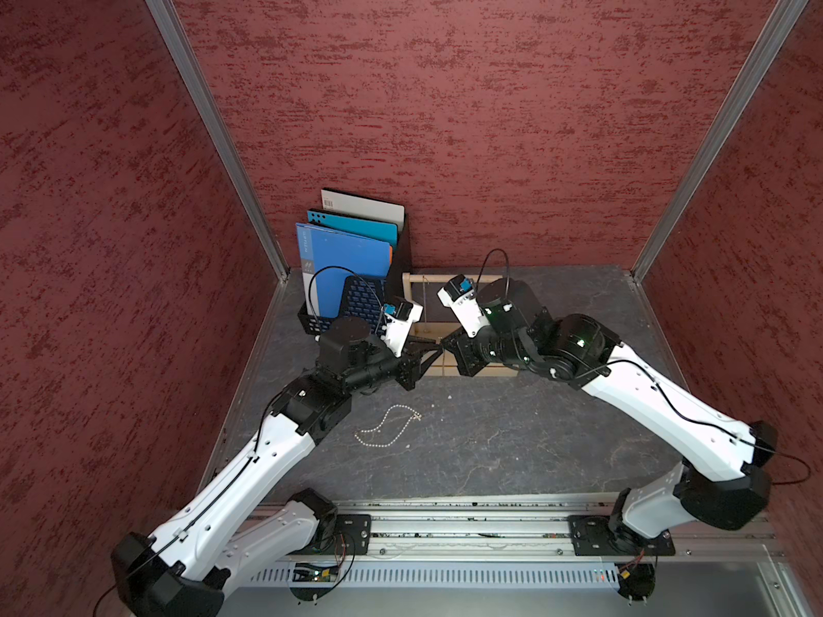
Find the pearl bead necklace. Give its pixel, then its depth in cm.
(418, 416), 91.3 cm
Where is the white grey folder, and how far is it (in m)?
(334, 202), 1.013 m
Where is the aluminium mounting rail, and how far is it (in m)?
(700, 537), 0.770 m
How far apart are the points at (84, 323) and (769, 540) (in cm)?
132.5
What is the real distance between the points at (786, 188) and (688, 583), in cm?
79.9
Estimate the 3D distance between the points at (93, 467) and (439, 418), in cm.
63.4
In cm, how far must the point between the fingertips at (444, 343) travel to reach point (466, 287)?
14.8
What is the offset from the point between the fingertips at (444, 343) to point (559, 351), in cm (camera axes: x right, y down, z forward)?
13.5, -1.3, -22.8
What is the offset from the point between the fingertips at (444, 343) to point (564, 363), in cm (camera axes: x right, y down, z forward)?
14.0, 0.1, -22.7
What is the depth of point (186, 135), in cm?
81.1
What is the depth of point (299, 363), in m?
1.010
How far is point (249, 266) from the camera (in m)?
1.068
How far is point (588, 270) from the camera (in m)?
1.233
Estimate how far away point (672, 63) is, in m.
0.791
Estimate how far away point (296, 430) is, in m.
0.479
